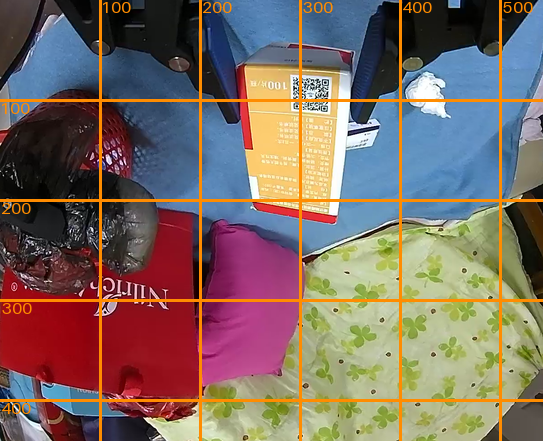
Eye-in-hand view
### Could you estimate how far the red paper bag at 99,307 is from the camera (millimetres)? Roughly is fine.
roughly 321 mm

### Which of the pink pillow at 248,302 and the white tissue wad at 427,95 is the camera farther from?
the pink pillow

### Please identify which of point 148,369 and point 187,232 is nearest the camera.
point 148,369

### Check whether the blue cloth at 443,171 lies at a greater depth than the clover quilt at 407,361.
nope

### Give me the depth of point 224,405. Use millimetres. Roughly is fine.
roughly 601 mm

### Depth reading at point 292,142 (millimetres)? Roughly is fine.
roughly 114 mm

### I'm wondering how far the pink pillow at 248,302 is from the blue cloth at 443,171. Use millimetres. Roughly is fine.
roughly 530 mm

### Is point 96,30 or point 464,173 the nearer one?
point 96,30

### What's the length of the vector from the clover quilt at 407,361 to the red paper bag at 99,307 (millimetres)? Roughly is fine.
roughly 999 mm

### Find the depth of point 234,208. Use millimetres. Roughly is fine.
roughly 526 mm

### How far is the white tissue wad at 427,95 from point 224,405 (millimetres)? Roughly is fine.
roughly 797 mm

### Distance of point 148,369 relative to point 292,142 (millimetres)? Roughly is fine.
roughly 362 mm

